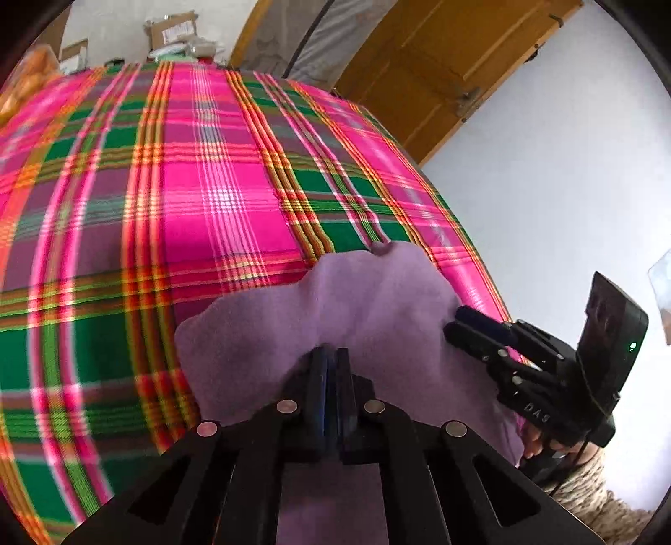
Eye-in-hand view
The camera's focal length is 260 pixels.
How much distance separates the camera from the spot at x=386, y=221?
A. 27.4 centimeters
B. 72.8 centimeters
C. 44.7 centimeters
A.
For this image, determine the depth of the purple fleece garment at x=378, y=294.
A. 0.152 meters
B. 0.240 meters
A.
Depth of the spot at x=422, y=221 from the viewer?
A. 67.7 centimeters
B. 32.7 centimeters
B.
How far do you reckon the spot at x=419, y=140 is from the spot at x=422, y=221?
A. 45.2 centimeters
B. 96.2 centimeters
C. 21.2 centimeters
B.
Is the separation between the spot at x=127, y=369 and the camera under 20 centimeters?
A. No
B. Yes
B.
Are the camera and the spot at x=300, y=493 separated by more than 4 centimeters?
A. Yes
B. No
A.
